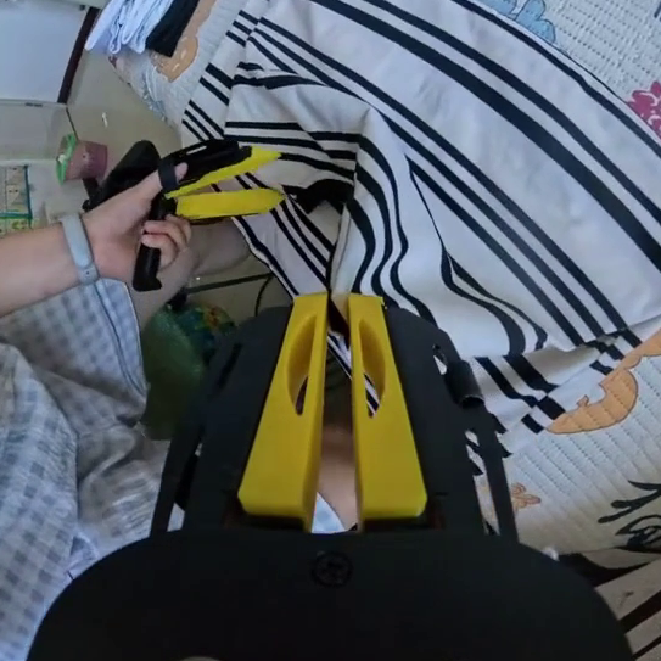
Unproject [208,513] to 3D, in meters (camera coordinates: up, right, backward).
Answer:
(-0.036, -0.024, -0.060)

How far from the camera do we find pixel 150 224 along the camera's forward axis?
301 mm

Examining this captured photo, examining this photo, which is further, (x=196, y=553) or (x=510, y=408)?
(x=510, y=408)

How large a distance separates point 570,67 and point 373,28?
0.701 feet

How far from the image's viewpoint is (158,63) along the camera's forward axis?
0.508m

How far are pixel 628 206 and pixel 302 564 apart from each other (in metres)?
0.337

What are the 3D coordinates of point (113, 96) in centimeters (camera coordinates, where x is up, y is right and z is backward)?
(155.0, -149.1, -171.6)

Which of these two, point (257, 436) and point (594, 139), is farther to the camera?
point (594, 139)

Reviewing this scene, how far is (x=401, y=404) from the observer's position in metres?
0.080

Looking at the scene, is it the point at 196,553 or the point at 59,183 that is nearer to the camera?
the point at 196,553

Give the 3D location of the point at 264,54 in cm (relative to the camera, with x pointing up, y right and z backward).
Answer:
(37.3, -9.3, -36.9)

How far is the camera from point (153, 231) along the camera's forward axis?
30.4 centimetres

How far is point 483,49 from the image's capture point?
237mm

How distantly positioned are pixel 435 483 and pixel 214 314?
138.5 cm

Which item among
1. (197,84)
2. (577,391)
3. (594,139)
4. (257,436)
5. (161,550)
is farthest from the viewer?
(197,84)

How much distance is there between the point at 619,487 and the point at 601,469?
0.114 ft

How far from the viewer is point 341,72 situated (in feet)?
1.052

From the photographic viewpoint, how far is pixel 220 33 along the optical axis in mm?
411

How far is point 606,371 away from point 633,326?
4.8cm

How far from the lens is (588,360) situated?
252mm

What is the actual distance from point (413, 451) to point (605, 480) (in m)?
0.364

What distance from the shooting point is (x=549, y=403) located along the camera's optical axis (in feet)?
0.935

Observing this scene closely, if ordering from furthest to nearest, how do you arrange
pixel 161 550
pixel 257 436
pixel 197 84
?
pixel 197 84 > pixel 257 436 > pixel 161 550
